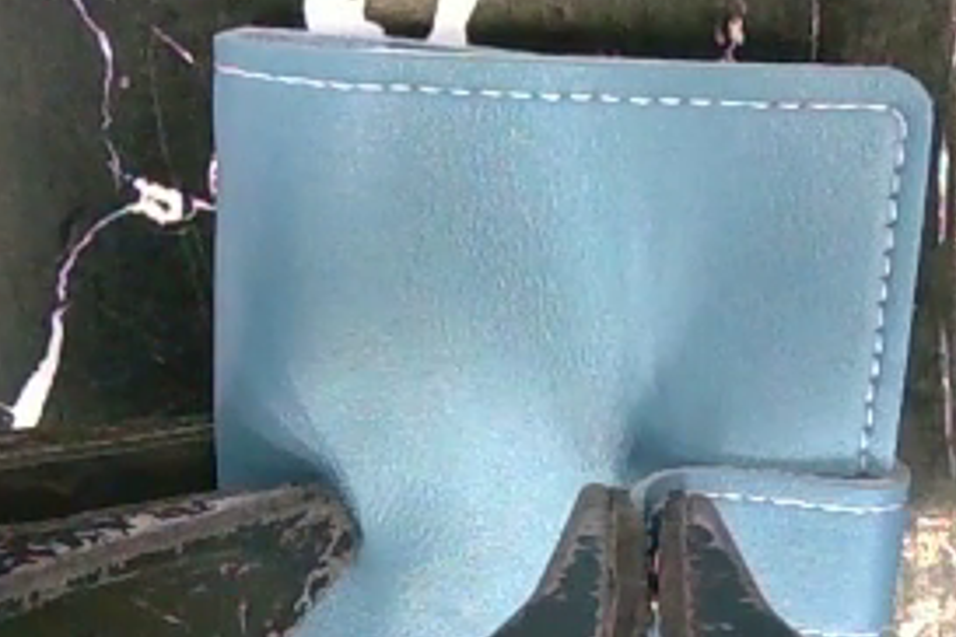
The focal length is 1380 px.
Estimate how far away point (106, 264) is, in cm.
17.2
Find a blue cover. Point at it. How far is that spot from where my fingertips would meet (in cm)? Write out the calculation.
Where the fingertips would meet: pixel (655, 537), depth ≈ 14.9 cm
Blue cover: pixel (513, 281), depth ≈ 14.9 cm
Forward = object depth - fingertip depth = 14.9 - 14.9 = 0.0 cm
Right of the fingertips ≈ -1.5 cm
Down from the fingertips ≈ -2.8 cm
Distance = sqrt(forward^2 + right^2 + down^2) = sqrt(0.0^2 + (-1.5)^2 + (-2.8)^2) = 3.2 cm
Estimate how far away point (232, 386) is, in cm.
15.8
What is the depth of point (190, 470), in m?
0.161
